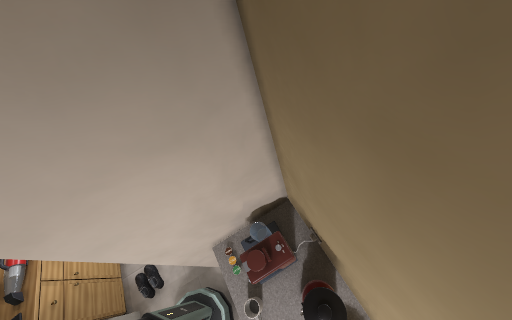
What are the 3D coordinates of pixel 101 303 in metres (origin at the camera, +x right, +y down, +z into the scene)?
(-1.364, 1.267, 1.810)

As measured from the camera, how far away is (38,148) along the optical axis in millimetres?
369

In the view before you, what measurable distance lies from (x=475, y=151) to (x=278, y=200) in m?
1.137

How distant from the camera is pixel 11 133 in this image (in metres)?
0.333

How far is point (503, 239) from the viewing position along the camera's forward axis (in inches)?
5.88

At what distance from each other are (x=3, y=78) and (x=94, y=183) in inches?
10.50

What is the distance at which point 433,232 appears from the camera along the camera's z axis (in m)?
0.215

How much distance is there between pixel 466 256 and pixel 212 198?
734mm

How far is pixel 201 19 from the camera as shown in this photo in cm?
34.5

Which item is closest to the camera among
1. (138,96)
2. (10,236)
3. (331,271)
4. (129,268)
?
(138,96)

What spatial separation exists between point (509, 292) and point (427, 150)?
0.138 m

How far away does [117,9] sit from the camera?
11.26 inches

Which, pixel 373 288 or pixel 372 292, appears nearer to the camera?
pixel 373 288

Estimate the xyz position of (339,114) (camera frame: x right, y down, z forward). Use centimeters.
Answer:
(10.3, -5.6, 25.3)

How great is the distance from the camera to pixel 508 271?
16.0cm

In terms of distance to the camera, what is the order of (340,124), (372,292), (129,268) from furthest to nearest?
(129,268) > (372,292) > (340,124)

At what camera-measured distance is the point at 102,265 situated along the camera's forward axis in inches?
79.73

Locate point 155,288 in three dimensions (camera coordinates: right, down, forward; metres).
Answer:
(-1.025, 1.311, 2.091)

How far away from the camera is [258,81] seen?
0.488m

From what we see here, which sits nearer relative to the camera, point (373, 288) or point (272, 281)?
point (373, 288)

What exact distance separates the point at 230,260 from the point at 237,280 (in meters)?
0.111

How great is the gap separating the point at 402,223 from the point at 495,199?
13.4 cm
